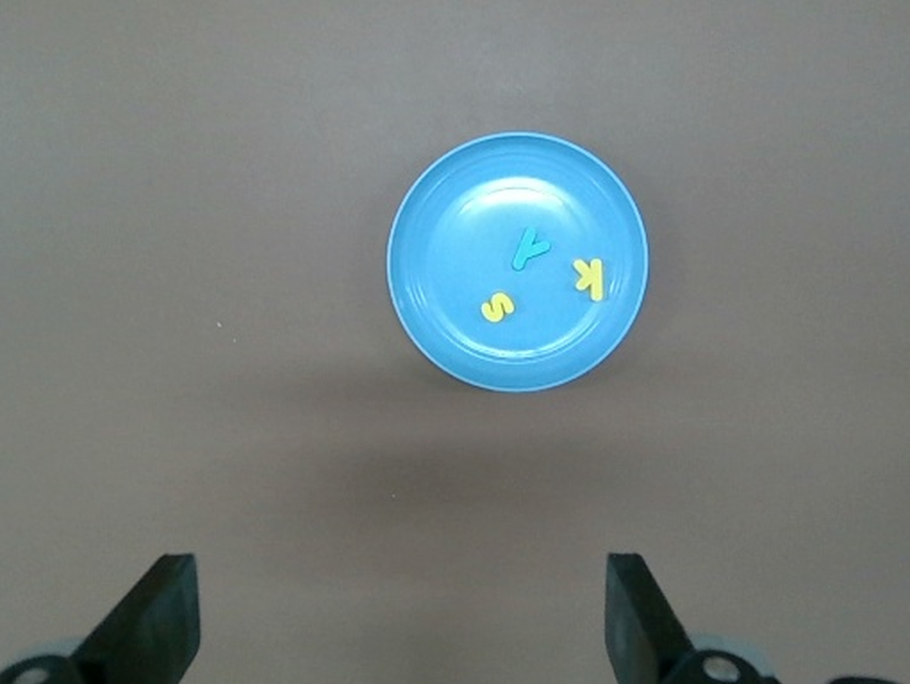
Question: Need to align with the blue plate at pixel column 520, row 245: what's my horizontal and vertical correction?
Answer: right 6.6 cm, up 7.7 cm

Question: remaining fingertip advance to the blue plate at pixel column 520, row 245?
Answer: ~38.4 cm

